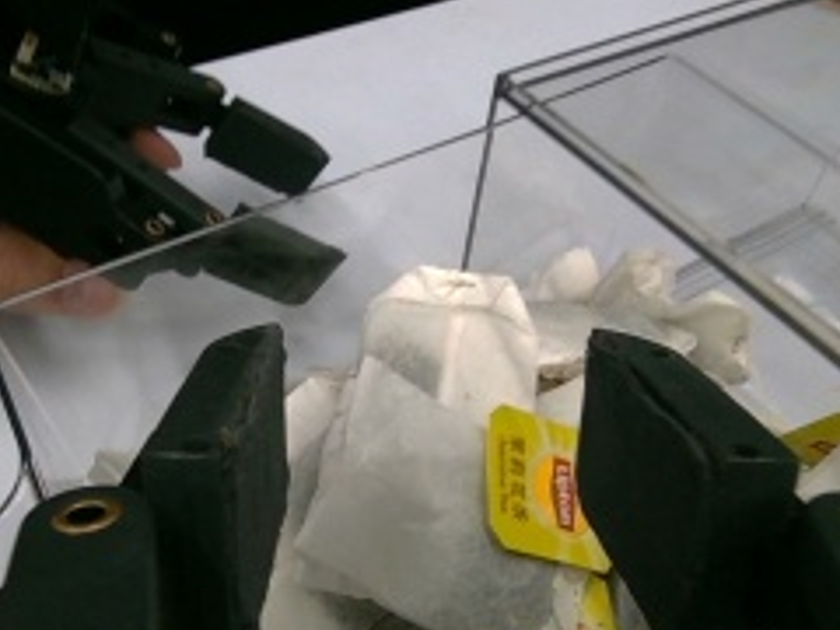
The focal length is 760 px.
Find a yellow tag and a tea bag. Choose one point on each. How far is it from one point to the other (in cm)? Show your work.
Yellow tag: at (540, 530), depth ≈ 13.6 cm
Tea bag: at (397, 533), depth ≈ 12.7 cm
Gap in the image plane ≈ 2.6 cm
Depth gap = 13.6 − 12.7 = 0.9 cm
Total distance = √(gap in the image plane² + depth gap²) = √(2.6² + 0.9²) = 2.8 cm
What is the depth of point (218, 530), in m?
0.072
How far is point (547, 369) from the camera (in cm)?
16.9
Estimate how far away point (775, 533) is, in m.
0.073
